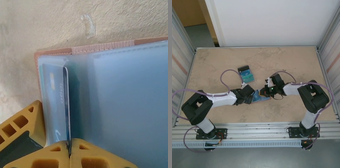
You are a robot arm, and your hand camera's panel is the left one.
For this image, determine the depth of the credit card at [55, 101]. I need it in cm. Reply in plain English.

Maybe 12.6 centimetres.

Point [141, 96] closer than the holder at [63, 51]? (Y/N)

Y

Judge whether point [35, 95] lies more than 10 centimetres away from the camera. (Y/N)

Y

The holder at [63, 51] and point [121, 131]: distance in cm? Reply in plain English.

6.6 centimetres or so.

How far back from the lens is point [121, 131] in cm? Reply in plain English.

Roughly 9.1 centimetres from the viewpoint.

